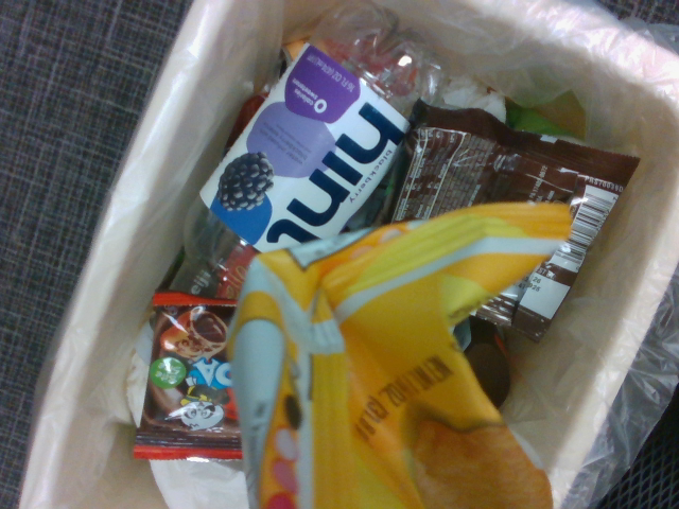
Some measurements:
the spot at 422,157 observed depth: 257 mm.
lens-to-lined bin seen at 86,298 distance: 220 mm.
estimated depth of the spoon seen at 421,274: Can't see any spoon.
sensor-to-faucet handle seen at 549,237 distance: Not found.
